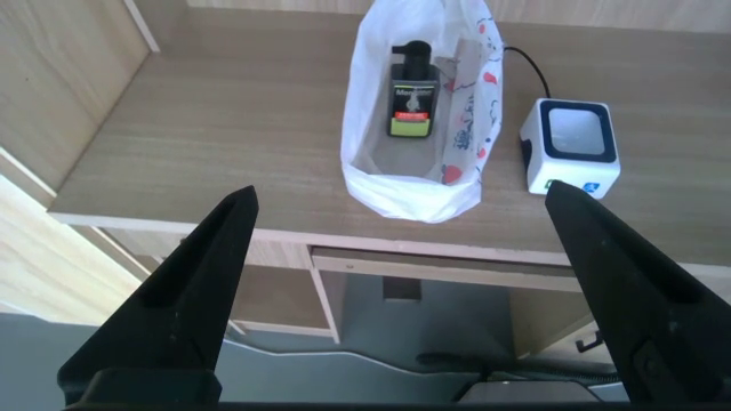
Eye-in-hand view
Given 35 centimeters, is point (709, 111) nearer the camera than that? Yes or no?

No.

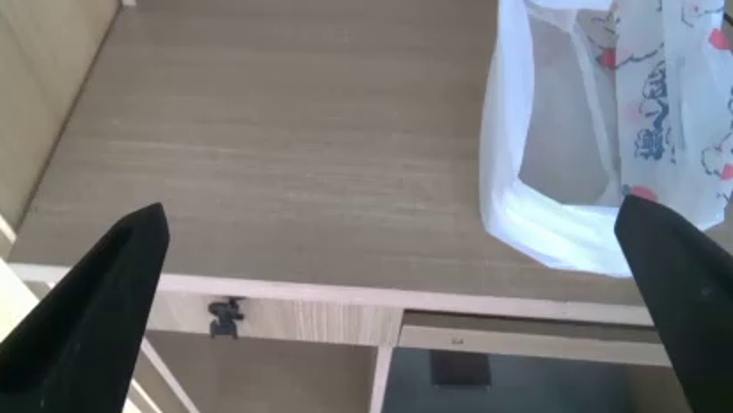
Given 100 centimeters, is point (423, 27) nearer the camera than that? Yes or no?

Yes.

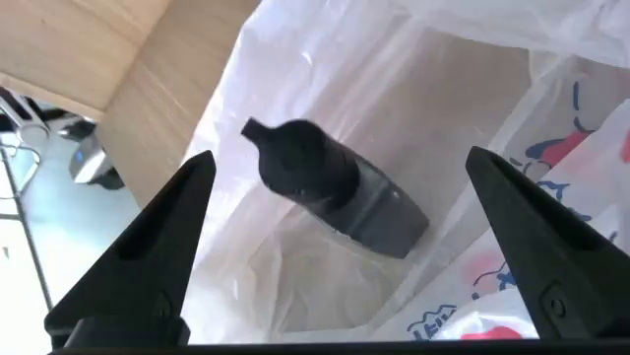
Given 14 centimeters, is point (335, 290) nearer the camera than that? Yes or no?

No.

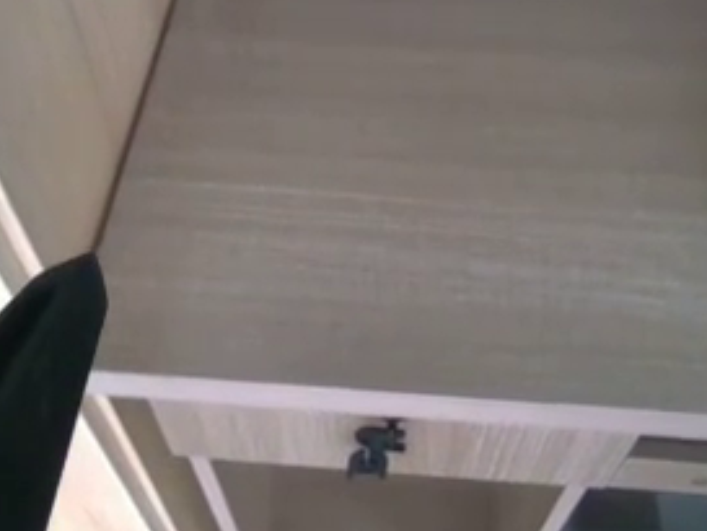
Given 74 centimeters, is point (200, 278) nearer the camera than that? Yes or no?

Yes.

